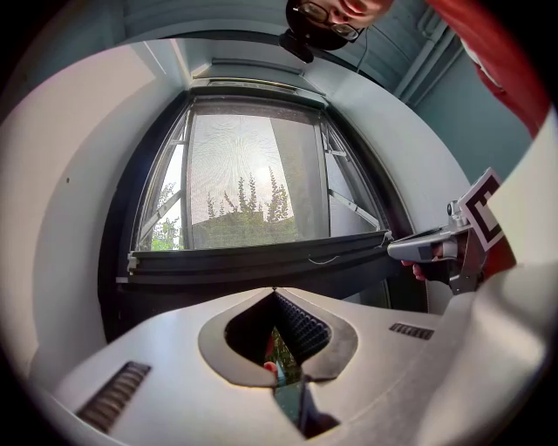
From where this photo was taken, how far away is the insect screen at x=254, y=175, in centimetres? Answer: around 57.3 cm
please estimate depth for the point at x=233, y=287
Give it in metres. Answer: around 0.198 m
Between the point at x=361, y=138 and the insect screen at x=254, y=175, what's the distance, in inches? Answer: around 19.6 in
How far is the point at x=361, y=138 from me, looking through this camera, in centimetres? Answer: around 44.8 cm
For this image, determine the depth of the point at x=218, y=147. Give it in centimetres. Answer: around 52.2 cm
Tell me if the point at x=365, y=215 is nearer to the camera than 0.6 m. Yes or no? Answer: yes
